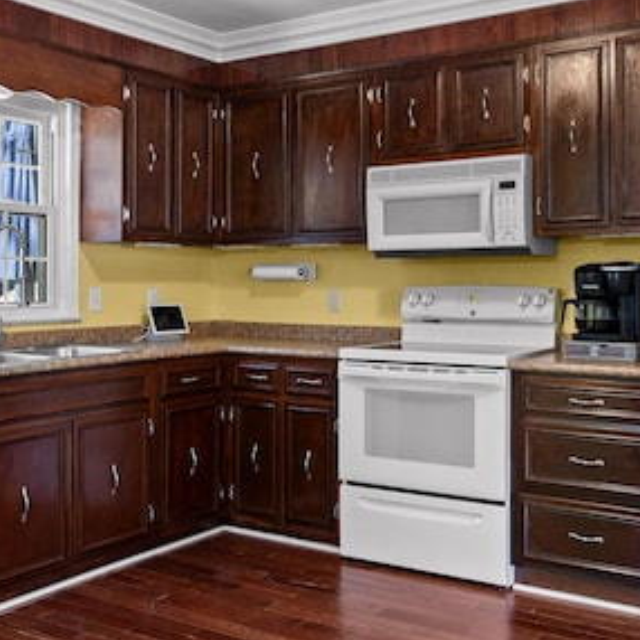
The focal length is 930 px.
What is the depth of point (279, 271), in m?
4.87
